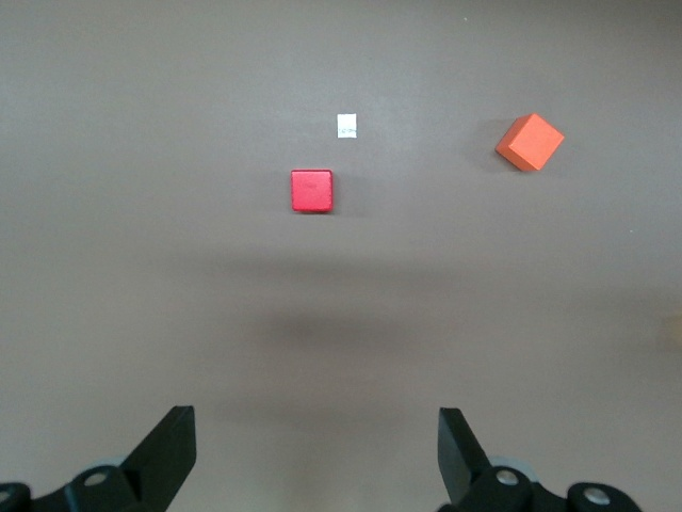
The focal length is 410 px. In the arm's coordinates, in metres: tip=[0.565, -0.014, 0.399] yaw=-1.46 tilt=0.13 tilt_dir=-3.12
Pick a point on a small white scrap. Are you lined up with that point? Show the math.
Small white scrap: at (346, 122)
Going straight down, the gripper lands at: (339, 242)
Gap right in the picture ≈ 0.013 m
Gap up in the picture ≈ 0.157 m
Picture right, in the arm's axes = (cos(yaw), sin(yaw)) = (cos(-1.46), sin(-1.46)) = (0.111, -0.994)
Picture up, in the arm's axes = (-sin(yaw), cos(yaw)) = (0.994, 0.111)
Move = gap right · picture right + gap up · picture up = 0.013 · (0.111, -0.994) + 0.157 · (0.994, 0.111) = (0.158, 0.005) m
Goal = tip + move = (0.565, -0.014) + (0.158, 0.005) = (0.723, -0.009) m
Distance to move = √(0.158² + 0.005²) = 0.158 m
Lined up (within 0.02 m)? 0.158 ≥ 0.02, so no
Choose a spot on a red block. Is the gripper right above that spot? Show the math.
Red block: at (311, 184)
Going straight down, the gripper lands at: (339, 242)
Gap right in the picture ≈ -0.031 m
Gap up in the picture ≈ 0.081 m
Picture right, in the arm's axes = (cos(yaw), sin(yaw)) = (cos(-1.46), sin(-1.46)) = (0.111, -0.994)
Picture up, in the arm's axes = (-sin(yaw), cos(yaw)) = (0.994, 0.111)
Move = gap right · picture right + gap up · picture up = -0.031 · (0.111, -0.994) + 0.081 · (0.994, 0.111) = (0.077, 0.040) m
Goal = tip + move = (0.565, -0.014) + (0.077, 0.040) = (0.642, 0.026) m
Distance to move = √(0.077² + 0.040²) = 0.087 m
Lined up (within 0.02 m)? 0.087 ≥ 0.02, so no
